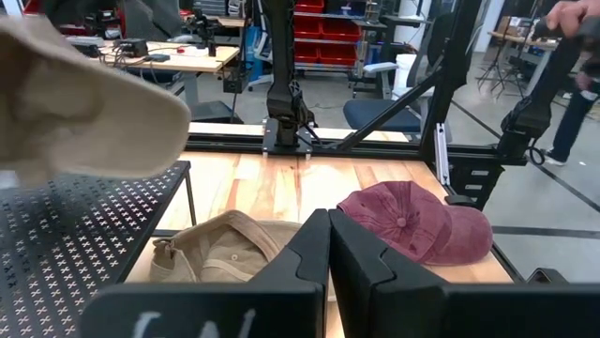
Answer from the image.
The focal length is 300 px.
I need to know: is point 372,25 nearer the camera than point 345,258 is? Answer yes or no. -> no
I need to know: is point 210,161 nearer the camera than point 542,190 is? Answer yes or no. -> yes
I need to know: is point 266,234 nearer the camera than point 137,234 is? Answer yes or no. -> no
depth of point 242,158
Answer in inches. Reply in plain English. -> Its depth is about 30.1 in.
